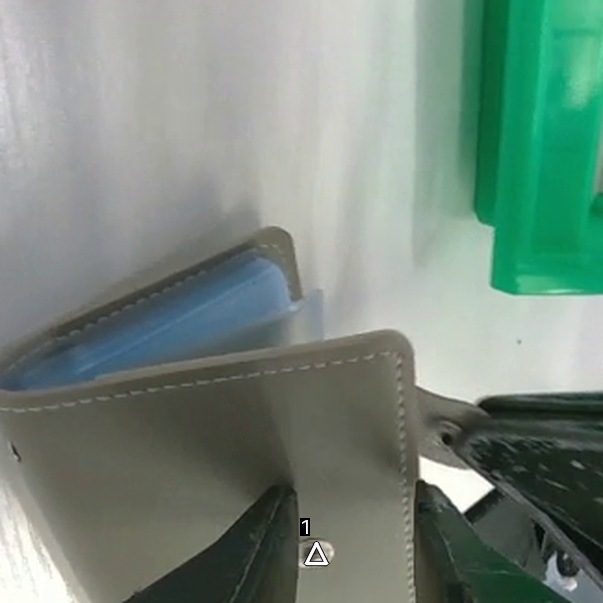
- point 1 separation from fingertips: 17 millimeters.
